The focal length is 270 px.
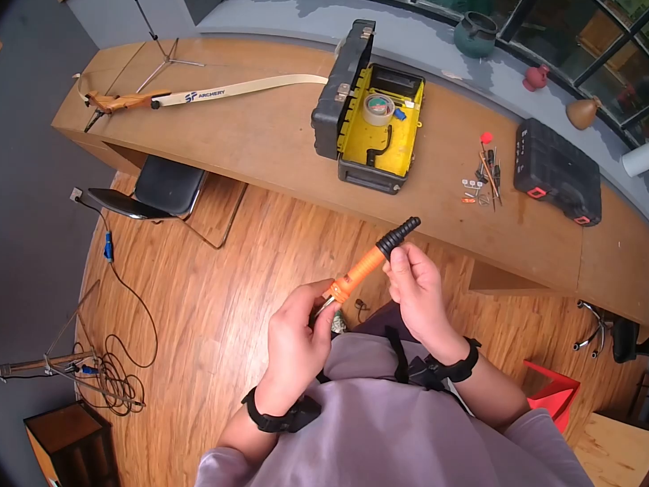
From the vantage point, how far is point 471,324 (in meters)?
1.46

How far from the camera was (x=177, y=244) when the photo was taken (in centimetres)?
153.8

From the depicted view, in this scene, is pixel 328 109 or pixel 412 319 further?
pixel 328 109

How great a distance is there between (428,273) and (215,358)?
149.8 centimetres

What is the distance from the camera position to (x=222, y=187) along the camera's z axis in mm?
1574

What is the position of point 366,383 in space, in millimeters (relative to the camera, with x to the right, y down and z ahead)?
(57, 203, 355)

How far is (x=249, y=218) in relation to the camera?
5.086ft

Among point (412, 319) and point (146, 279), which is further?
point (146, 279)

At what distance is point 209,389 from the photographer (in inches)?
54.13

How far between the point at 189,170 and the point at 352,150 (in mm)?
815

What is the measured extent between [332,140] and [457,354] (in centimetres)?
43.4

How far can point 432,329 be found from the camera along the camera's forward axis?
30.8cm

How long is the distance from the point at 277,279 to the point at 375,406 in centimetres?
123.4

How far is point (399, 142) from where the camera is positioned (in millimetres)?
754

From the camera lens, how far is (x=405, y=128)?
2.496 ft

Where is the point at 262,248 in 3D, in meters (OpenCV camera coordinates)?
(-0.350, 0.030, 1.523)

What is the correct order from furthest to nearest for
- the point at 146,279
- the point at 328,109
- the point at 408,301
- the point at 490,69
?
the point at 146,279 → the point at 490,69 → the point at 328,109 → the point at 408,301

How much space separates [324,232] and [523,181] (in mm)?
1052

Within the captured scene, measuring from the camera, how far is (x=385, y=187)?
698mm

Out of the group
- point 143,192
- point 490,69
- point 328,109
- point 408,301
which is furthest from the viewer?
point 143,192

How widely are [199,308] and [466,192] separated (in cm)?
148.3

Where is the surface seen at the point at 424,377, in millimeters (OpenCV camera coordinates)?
(142, 198, 347)

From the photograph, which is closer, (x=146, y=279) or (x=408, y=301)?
(x=408, y=301)
